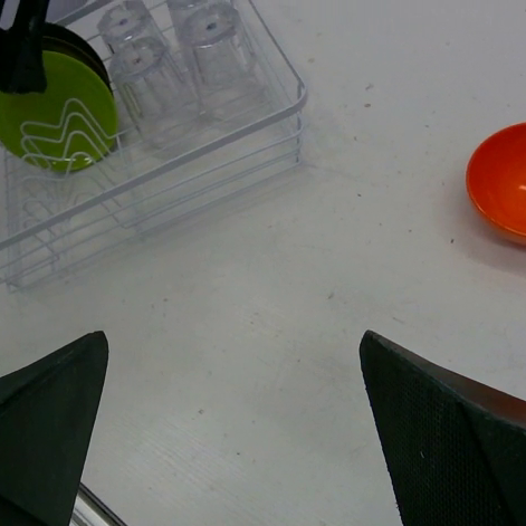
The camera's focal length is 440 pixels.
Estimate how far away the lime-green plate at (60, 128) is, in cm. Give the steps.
Real span ≈ 14.4 cm
Edges: (3, 145), (105, 86)
Apparent span = √((105 − 3)² + (145 − 86)²) = 118 px
Distance from the camera = focal length × real span / apparent span = 440 × 14.4 / 118 = 53.7 cm
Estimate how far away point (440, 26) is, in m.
0.498
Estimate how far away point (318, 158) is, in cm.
47.3
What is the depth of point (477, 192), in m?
0.358
